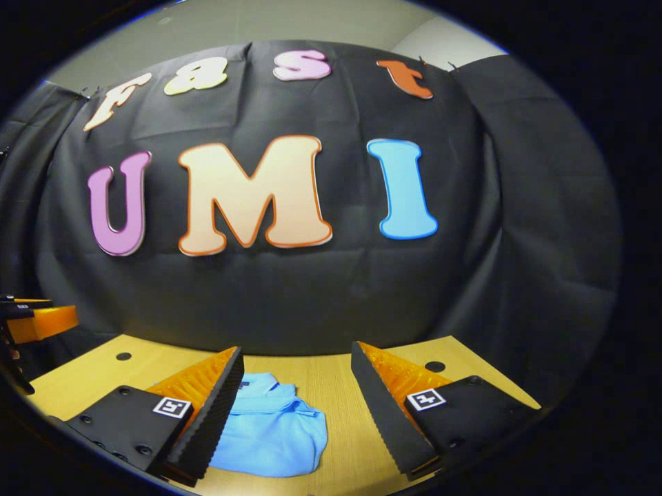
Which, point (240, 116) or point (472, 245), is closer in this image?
point (240, 116)

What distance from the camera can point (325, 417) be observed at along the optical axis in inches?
11.06

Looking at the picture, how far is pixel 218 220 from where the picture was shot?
17.03 inches

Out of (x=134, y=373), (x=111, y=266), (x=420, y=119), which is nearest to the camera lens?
(x=134, y=373)

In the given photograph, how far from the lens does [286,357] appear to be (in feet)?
1.61

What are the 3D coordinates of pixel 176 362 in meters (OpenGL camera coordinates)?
(-0.383, -0.340, -0.388)

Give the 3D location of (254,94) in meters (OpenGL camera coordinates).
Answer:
(-0.198, 0.518, -0.468)

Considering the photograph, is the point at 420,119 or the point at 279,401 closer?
the point at 279,401

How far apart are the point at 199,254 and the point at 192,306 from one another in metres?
0.16

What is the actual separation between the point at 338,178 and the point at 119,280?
666 millimetres

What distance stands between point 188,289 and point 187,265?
7.0 cm

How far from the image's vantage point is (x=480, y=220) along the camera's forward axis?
58.3cm

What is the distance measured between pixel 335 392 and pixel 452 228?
1.780ft

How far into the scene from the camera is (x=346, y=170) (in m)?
0.50

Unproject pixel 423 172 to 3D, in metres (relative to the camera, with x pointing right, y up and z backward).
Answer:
(0.260, 0.232, -0.538)

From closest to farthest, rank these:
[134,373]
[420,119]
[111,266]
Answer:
[134,373] < [111,266] < [420,119]

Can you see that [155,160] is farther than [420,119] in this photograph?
No

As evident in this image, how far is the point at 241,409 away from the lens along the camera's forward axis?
0.916 feet

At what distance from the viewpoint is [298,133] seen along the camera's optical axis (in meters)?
0.48

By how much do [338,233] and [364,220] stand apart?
0.07m

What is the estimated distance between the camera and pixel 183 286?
43.5 centimetres

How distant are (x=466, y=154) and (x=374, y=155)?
367mm

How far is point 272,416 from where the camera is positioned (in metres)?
0.27
